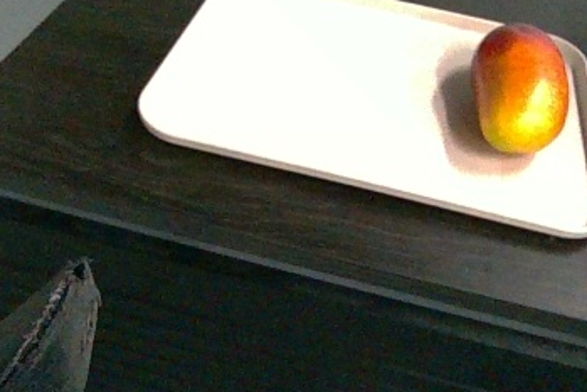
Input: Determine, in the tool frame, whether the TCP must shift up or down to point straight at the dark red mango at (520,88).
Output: down
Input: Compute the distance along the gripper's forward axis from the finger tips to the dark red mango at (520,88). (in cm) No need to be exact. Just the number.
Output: 30
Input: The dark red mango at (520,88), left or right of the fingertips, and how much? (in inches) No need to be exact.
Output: 5 right
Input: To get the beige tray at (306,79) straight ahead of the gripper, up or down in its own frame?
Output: down
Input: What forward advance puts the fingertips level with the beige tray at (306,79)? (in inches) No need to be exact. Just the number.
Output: 14
